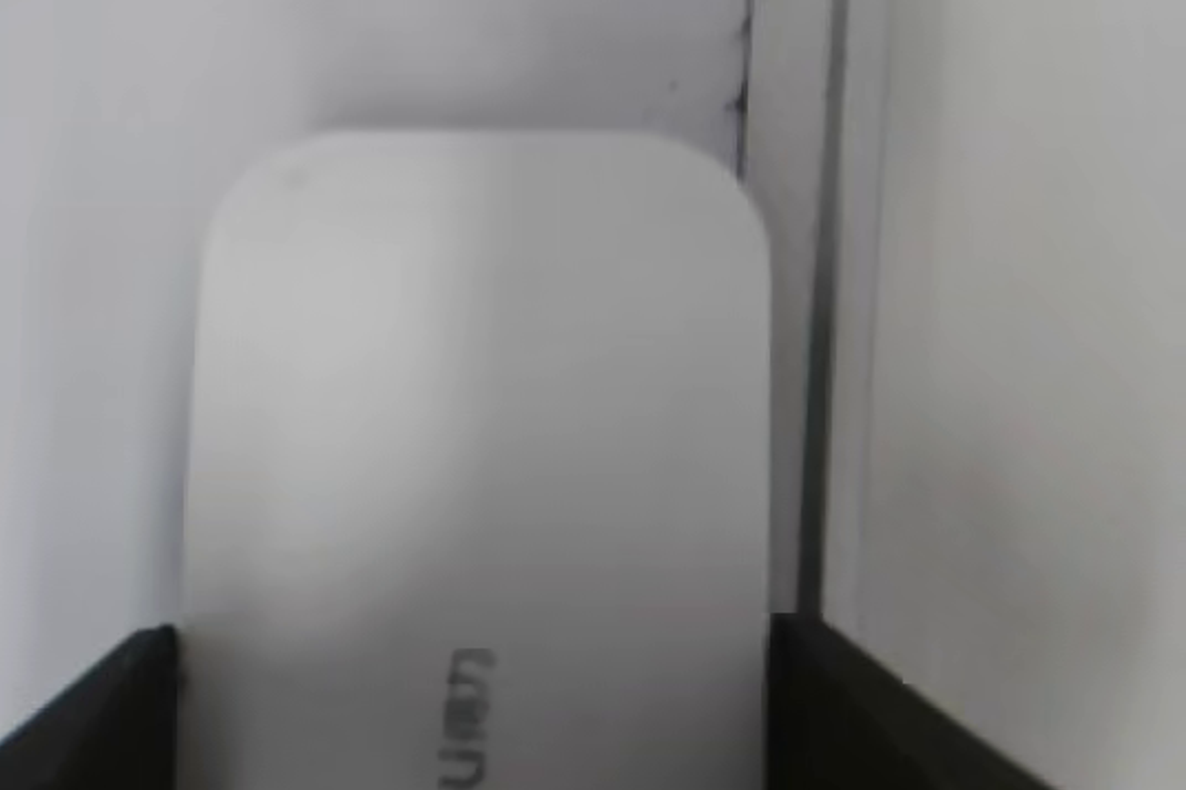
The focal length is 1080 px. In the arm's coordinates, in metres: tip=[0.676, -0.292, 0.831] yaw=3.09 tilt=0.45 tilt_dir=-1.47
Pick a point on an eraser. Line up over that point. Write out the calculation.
Eraser: pixel (481, 485)
Going straight down, the gripper lands at: (472, 694)
Offset right in the image ~ 0.002 m
Offset up in the image ~ 0.023 m
Image right, in the arm's axes = (cos(yaw), sin(yaw)) = (cos(3.09), sin(3.09)) = (-0.999, 0.052)
Image up, in the arm's axes = (-sin(yaw), cos(yaw)) = (-0.052, -0.999)
Move = offset right * image right + offset up * image up = 0.002 * (-0.999, 0.052) + 0.023 * (-0.052, -0.999) = (-0.003, -0.023) m
New position = tip + move = (0.676, -0.292) + (-0.003, -0.023) = (0.673, -0.315) m
Length of the move = sqrt((-0.003)**2 + (-0.023)**2) = 0.023 m
Lined up before moving (within 0.02 m)? 0.023 >= 0.02, so no
